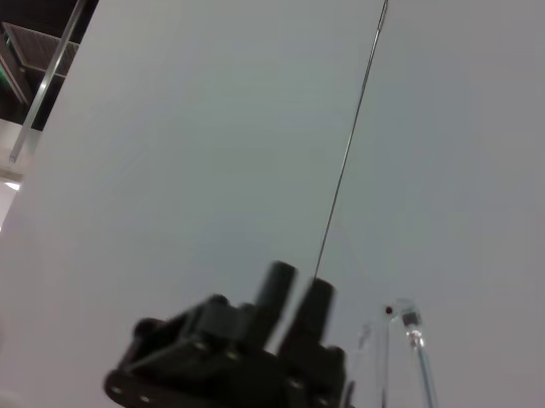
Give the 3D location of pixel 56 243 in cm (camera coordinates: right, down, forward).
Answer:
(-27.1, 5.0, 77.7)

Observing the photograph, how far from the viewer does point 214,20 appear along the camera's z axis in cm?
87.1

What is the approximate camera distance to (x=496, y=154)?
842 millimetres

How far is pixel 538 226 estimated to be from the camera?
82.0 cm

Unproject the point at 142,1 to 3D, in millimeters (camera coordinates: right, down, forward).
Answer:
(-184, -288, 870)

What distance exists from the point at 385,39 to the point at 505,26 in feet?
0.599

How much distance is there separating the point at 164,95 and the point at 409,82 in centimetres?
34.3

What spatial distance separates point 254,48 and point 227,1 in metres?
0.083

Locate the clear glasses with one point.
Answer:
[413,332]

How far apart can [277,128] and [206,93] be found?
10.8 centimetres

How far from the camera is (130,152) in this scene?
2.657 ft

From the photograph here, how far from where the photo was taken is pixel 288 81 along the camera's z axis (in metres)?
0.854

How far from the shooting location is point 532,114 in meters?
0.863

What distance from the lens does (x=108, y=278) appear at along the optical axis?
772 mm

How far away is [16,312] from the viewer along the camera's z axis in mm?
756
